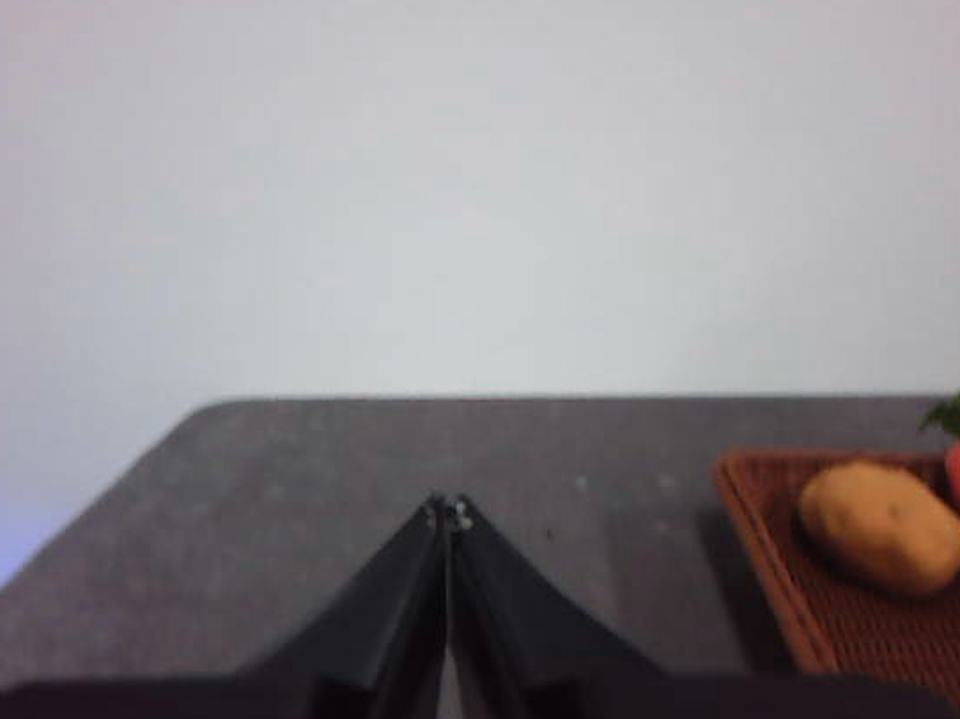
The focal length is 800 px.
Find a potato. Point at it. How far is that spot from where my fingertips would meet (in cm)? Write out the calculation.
Where the fingertips would meet: at (446, 522), depth ≈ 13.3 cm
Potato: at (877, 519), depth ≈ 43.0 cm
Ahead = object depth − fingertip depth = 43.0 − 13.3 = 29.7 cm
Right of the fingertips ≈ 22.9 cm
Down from the fingertips ≈ 5.8 cm
Straight-line distance = √(ahead² + right² + down²) = √(29.7² + 22.9² + 5.8²) = 37.9 cm
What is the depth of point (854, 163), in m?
0.725
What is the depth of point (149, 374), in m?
0.798
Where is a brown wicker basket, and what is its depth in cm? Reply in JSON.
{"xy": [939, 641], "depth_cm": 40.6}
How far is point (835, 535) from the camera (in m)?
0.444
